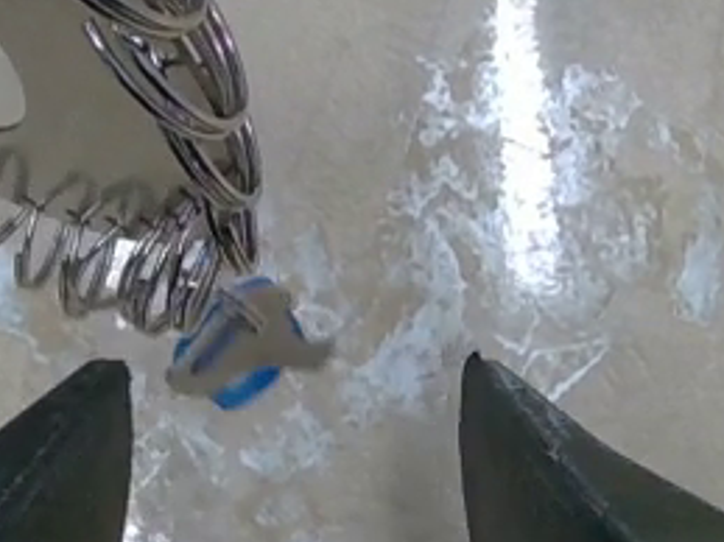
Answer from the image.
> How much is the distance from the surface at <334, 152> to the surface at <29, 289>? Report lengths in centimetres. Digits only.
8.3
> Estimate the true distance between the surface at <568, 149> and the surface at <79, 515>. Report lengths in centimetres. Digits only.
18.6
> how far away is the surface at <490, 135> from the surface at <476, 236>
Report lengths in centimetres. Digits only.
2.6
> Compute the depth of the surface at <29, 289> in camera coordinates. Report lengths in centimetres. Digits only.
27.1
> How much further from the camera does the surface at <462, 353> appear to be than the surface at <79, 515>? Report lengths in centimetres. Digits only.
14.8
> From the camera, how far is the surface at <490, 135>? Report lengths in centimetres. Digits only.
27.3
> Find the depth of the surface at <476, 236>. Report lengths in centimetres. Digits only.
26.7
